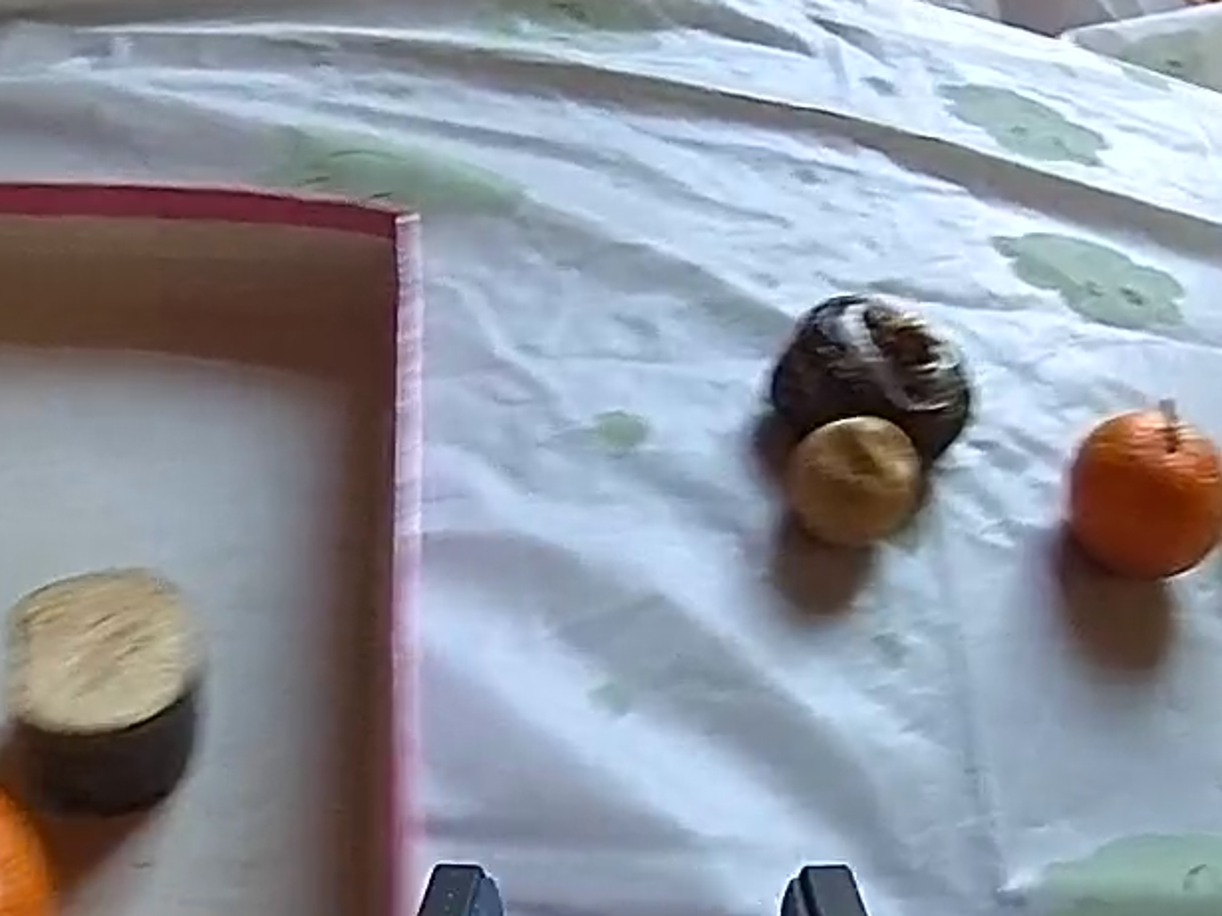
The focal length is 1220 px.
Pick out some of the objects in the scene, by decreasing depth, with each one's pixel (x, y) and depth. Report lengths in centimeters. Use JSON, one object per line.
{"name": "dark dried mushroom", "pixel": [849, 354], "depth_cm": 26.7}
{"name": "small brown longan", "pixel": [851, 481], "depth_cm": 24.4}

